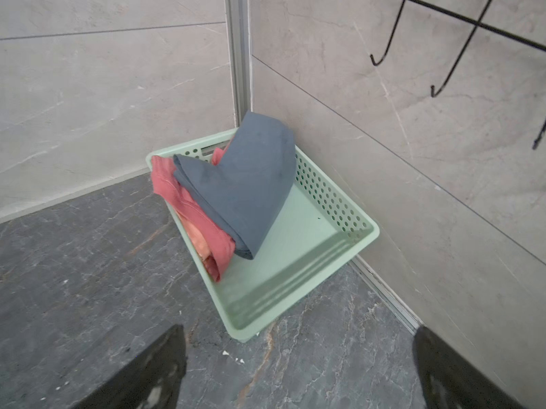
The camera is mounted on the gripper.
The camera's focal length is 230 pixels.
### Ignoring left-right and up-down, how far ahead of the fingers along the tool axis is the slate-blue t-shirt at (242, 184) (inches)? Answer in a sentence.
The slate-blue t-shirt at (242, 184) lies ahead of the gripper tips, along the gripper axis, by 10.4 inches.

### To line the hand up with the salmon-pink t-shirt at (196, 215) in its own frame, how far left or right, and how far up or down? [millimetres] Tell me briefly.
Shift 145 millimetres left and 73 millimetres down.

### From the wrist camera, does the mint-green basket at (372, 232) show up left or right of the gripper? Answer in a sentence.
In the photo, the mint-green basket at (372, 232) is found to the right of the gripper.

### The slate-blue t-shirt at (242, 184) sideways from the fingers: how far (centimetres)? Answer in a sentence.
The horizontal offset in the image from the tool tip to the slate-blue t-shirt at (242, 184) is 8.4 centimetres left.

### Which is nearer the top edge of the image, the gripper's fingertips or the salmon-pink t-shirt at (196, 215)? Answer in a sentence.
The salmon-pink t-shirt at (196, 215) is closer to the top edge than the gripper's fingertips.

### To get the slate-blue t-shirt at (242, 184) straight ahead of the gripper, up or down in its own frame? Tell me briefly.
The gripper should go down.

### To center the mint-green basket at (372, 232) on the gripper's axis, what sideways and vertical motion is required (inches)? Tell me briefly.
Move the gripper 4.5 inches right and 4.2 inches down.

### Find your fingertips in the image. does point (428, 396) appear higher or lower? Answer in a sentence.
In the image, point (428, 396) appears lower than the fingertips.

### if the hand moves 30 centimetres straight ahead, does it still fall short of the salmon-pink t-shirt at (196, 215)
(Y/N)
N.

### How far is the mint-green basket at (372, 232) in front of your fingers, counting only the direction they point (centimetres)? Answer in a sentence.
Along the gripper's pointing direction, the mint-green basket at (372, 232) lies ahead of the fingertips by 23.7 centimetres.

